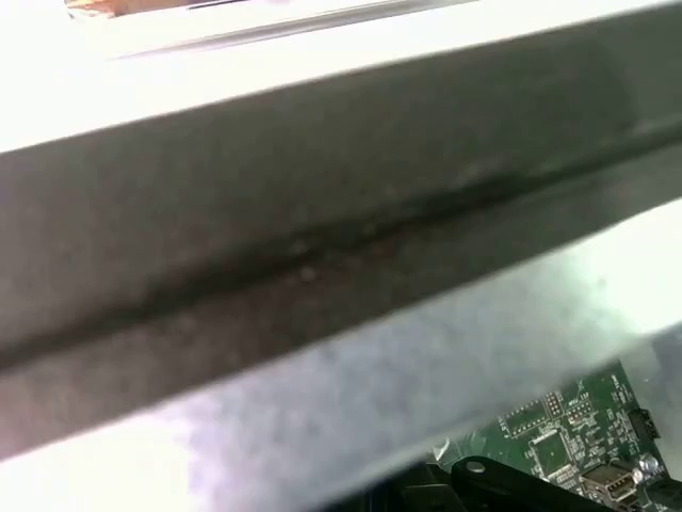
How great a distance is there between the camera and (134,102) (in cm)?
19.0

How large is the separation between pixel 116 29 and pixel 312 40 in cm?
9.2

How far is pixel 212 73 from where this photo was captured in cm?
20.0

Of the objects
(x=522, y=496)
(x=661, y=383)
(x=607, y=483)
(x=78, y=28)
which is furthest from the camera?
(x=661, y=383)

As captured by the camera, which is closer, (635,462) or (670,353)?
(635,462)

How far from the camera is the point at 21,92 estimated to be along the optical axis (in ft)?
0.595

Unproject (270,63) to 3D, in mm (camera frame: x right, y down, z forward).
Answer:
(-34, -97, 205)

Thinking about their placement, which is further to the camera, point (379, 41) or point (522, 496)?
point (379, 41)

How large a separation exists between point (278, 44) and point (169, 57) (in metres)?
0.052

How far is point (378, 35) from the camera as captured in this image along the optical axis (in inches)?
8.60

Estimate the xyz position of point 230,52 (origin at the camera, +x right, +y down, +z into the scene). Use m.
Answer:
(-0.053, -0.101, 0.203)

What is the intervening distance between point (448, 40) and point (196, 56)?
131mm

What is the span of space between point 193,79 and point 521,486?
0.204 metres

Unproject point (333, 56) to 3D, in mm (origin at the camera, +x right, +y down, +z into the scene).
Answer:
(-3, -104, 211)

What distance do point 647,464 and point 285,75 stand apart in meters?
0.245

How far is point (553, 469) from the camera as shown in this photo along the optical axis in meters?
0.178

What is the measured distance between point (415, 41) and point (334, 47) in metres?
0.044

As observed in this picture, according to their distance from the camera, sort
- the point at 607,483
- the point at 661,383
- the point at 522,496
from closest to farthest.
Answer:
1. the point at 522,496
2. the point at 607,483
3. the point at 661,383

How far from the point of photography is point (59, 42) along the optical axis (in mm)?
189

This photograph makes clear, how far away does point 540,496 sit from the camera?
0.312ft

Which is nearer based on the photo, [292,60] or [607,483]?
[607,483]

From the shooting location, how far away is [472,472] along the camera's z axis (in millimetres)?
105

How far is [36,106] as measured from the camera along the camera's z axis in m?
0.182
